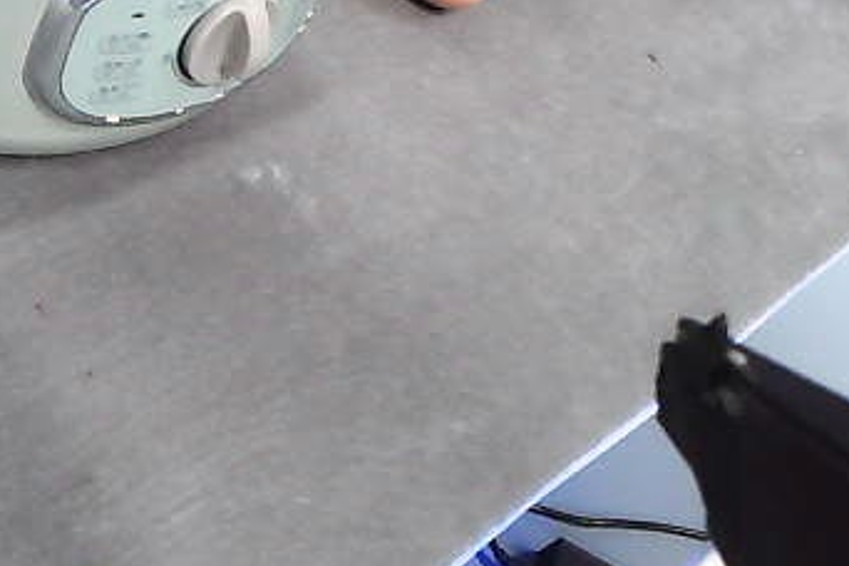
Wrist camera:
A grasp on the knob at (229,40) requires a jaw opening of about 3 centimeters.
